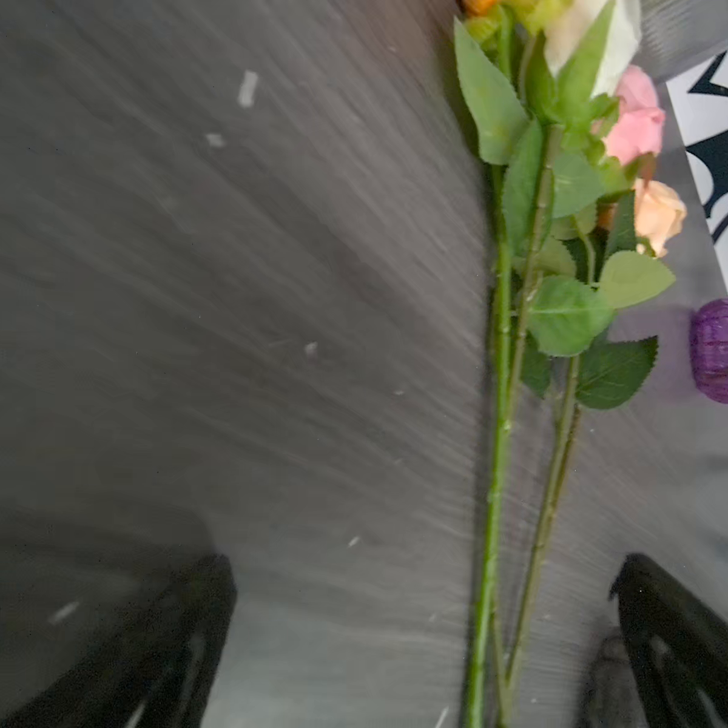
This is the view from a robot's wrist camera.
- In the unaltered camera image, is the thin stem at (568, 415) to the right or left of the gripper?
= right
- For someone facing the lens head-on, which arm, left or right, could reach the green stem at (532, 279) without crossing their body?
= left
